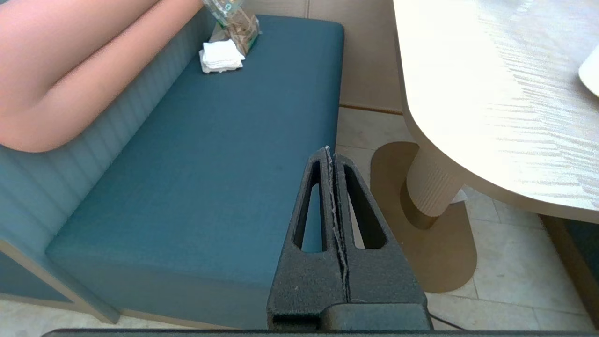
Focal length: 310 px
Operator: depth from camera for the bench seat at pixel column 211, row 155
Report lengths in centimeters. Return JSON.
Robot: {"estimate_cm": 78.6}
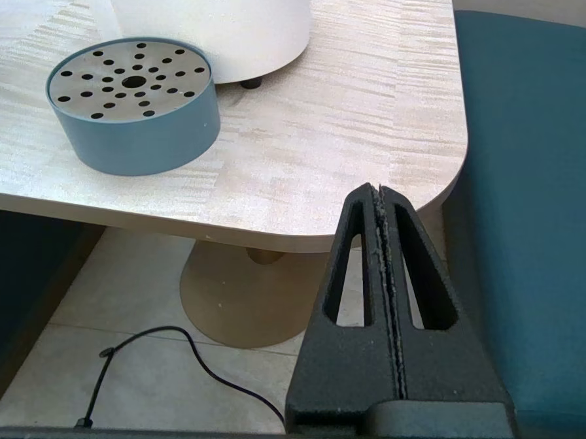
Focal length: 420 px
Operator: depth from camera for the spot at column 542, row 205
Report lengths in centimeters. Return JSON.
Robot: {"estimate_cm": 66.2}
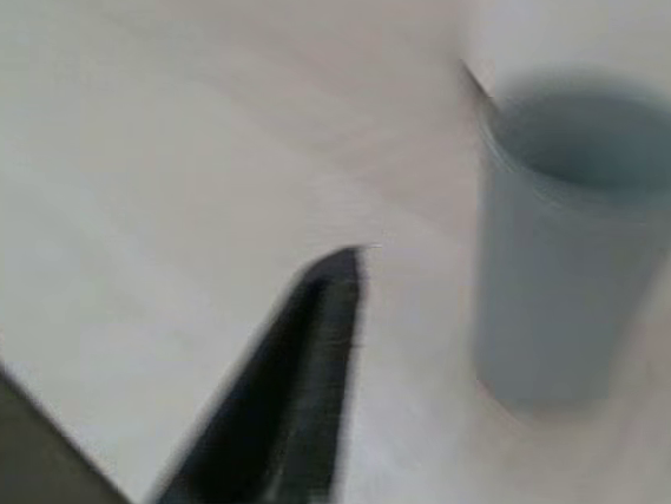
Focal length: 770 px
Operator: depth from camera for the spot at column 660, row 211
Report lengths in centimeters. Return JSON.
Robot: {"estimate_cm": 23.3}
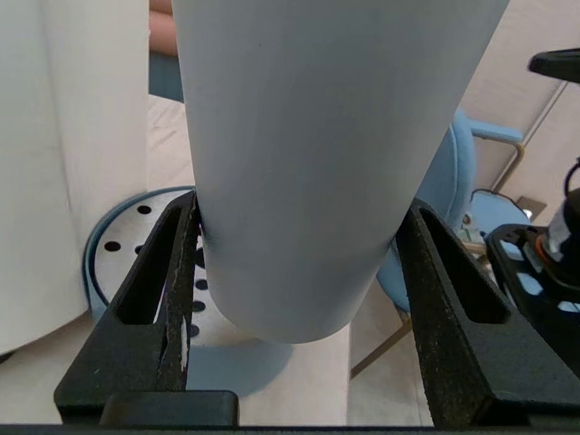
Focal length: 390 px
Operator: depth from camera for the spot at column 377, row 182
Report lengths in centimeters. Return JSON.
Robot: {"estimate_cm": 9.5}
